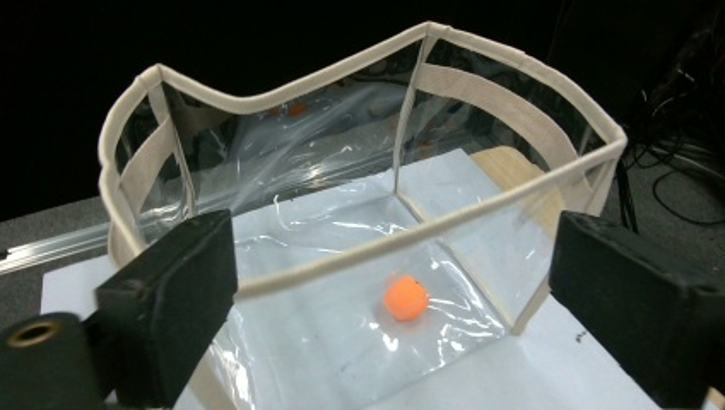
How far off is the surface at (368, 253) from whoever took this picture in millimetres? Number only. 142
Seen from the camera, which is farther off, the surface at (359, 339) or the surface at (631, 209)? surface at (631, 209)
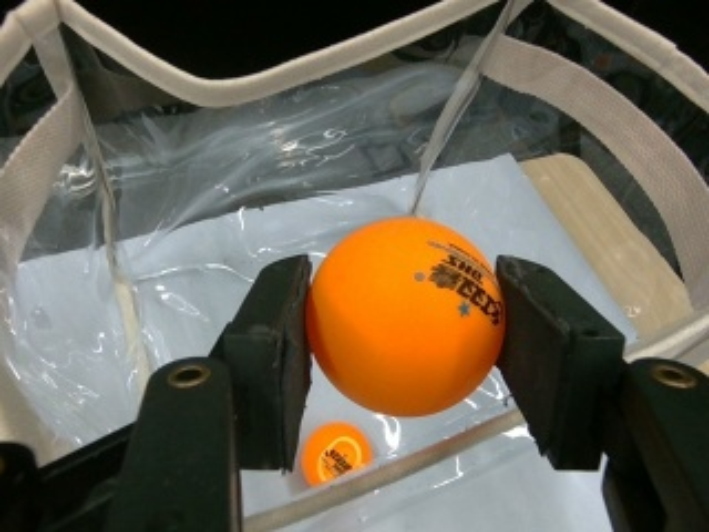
How far off is the surface at (523, 32) from whoever took this picture in millimetres? Number only. 243
Seen from the camera, which is farther off, the surface at (114, 147) or the surface at (574, 242)? surface at (574, 242)
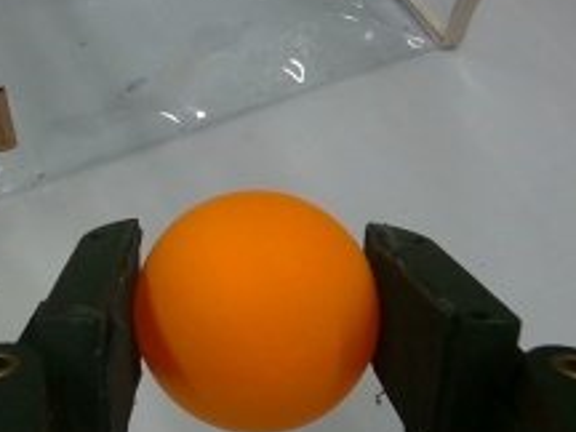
How far off is the surface at (364, 134) from whoever took this picture in millimetres? Number only. 269
Seen from the camera, which is farther off, the surface at (433, 265) or the surface at (569, 230)? surface at (569, 230)
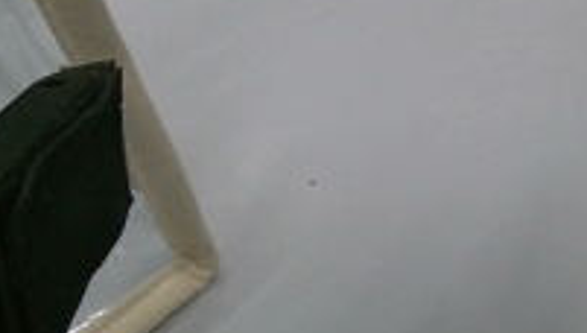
How far off is the surface at (159, 144) from whoever took this picture in millimetres? Number only. 139
Seen from the camera, which is farther off, the surface at (287, 1) or the surface at (343, 311)? surface at (287, 1)
